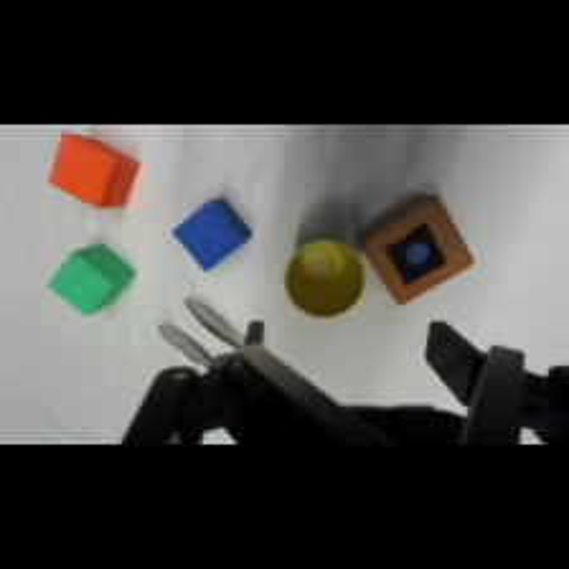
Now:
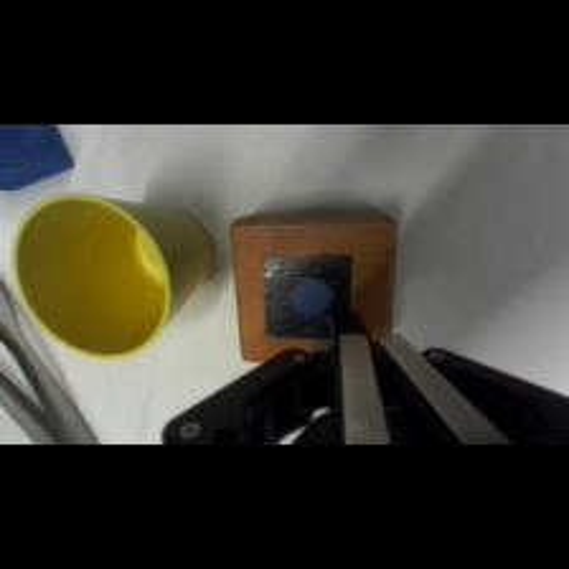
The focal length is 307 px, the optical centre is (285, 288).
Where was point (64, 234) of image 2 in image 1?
[291, 266]
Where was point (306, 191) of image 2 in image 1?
[385, 203]
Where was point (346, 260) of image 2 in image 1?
[424, 226]
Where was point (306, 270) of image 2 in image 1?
[408, 242]
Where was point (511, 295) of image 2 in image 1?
[511, 217]
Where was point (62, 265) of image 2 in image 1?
[290, 282]
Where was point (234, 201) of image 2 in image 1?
[347, 222]
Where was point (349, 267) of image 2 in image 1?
[427, 228]
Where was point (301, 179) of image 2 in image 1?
[380, 198]
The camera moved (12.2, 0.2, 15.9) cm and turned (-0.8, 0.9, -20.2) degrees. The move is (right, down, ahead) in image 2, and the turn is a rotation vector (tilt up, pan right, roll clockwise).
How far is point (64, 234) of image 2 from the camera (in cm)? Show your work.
In image 1: (291, 266)
Lens distortion: small
Without the rotation = (291, 266) rotated by (0.8, -0.9, 20.2) degrees = (294, 264)
Shift in x = 294 - 64 = 230 px
Pixels from centre = 294 - 285 = 9 px
Depth = (focal length * move right - pixels from centre * move ahead) / shift = (307 * 12.2 - 9 * 15.9) / 230 = (3745.4 - 143.1) / 230 = 3602.3 / 230 = 15.7 cm
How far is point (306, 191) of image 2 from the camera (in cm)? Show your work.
In image 1: (385, 203)
Lens distortion: small
Without the rotation = (385, 203) rotated by (0.8, -0.9, 20.2) degrees = (404, 238)
Shift in x = 404 - 306 = 98 px
Pixels from centre = 404 - 285 = 119 px
Depth = (focal length * move right - pixels from centre * move ahead) / shift = (307 * 12.2 - 119 * 15.9) / 98 = (3745.4 - 1892.1) / 98 = 1853.3 / 98 = 18.9 cm
